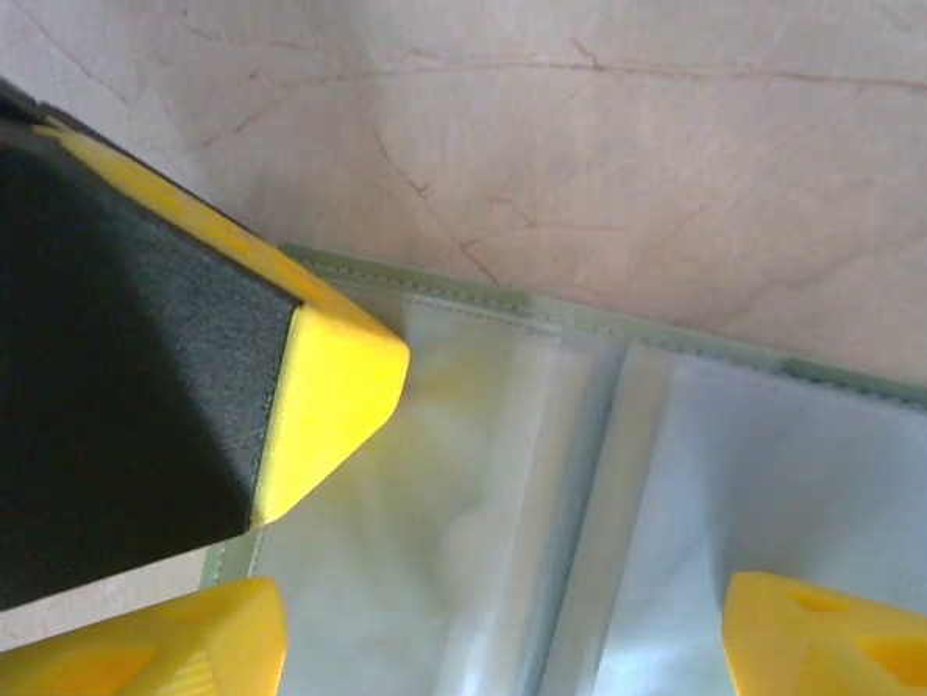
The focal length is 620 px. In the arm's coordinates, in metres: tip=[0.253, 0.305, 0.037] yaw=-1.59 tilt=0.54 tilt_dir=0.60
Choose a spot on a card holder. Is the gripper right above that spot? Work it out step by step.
Card holder: at (504, 578)
Going straight down, the gripper lands at: (536, 567)
Error right in the picture ≈ -0.006 m
Error up in the picture ≈ -0.002 m
Picture right, in the arm's axes = (cos(yaw), sin(yaw)) = (cos(-1.59), sin(-1.59)) = (-0.019, -1.000)
Picture up, in the arm's axes = (-sin(yaw), cos(yaw)) = (1.000, -0.019)
Move = error right × picture right + error up × picture up = -0.006 × (-0.019, -1.000) + (-0.002) × (1.000, -0.019) = (-0.002, 0.006) m
New position = tip + move = (0.253, 0.305) + (-0.002, 0.006) = (0.251, 0.311) m
Length of the move = √((-0.002)² + 0.006²) = 0.006 m
Lined up (within 0.02 m)? 0.006 < 0.02, so yes
